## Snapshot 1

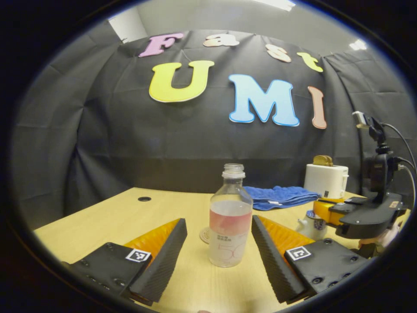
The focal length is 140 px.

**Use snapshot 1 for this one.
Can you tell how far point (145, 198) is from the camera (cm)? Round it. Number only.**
53

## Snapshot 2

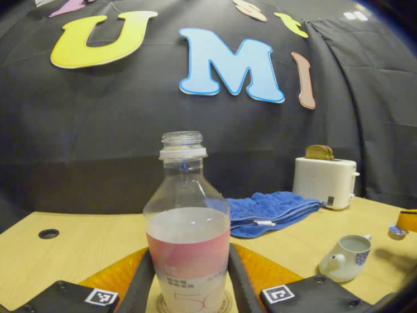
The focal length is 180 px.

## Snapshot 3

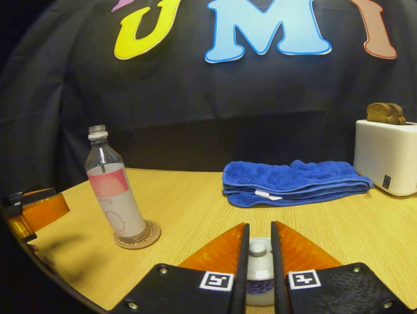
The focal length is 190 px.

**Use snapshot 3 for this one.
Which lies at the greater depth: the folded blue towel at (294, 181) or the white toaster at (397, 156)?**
folded blue towel

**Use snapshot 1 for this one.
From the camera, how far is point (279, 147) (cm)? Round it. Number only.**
63

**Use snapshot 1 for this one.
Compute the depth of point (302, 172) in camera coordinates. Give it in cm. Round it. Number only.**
63

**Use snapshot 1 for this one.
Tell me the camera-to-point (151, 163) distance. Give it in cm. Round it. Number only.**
65

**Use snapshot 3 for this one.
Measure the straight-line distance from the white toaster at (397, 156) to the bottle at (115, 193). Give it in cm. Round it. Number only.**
49

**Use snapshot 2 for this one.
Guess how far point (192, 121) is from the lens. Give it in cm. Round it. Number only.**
50

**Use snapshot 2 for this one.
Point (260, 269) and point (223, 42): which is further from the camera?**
point (223, 42)

